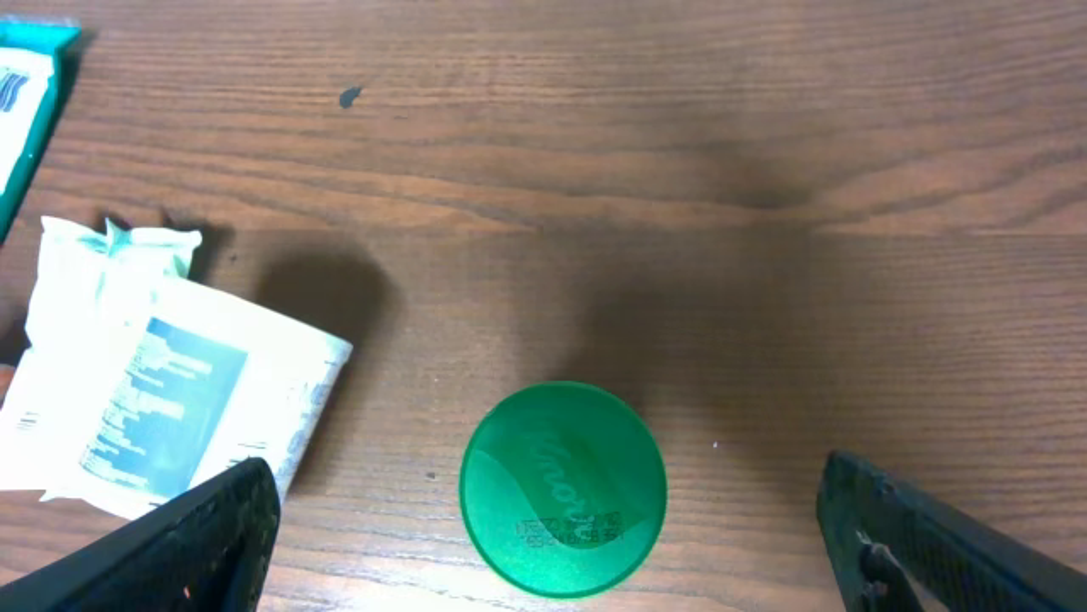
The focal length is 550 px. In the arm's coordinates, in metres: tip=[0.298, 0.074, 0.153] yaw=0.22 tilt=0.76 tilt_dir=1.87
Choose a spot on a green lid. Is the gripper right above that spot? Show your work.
Green lid: at (564, 487)
Where the gripper would land: (556, 500)
Gap right in the picture ≈ 0.002 m
Gap up in the picture ≈ 0.004 m
Picture right, in the arm's axes = (cos(yaw), sin(yaw)) = (cos(0.22), sin(0.22)) = (0.976, 0.218)
Picture up, in the arm's axes = (-sin(yaw), cos(yaw)) = (-0.218, 0.976)
Move = gap right × picture right + gap up × picture up = 0.002 × (0.976, 0.218) + 0.004 × (-0.218, 0.976) = (0.001, 0.004) m
Target = tip + move = (0.298, 0.074) + (0.001, 0.004) = (0.299, 0.078) m
Length of the move = √(0.001² + 0.004²) = 0.004 m
Lined up (within 0.02 m)? 0.004 < 0.02, so yes
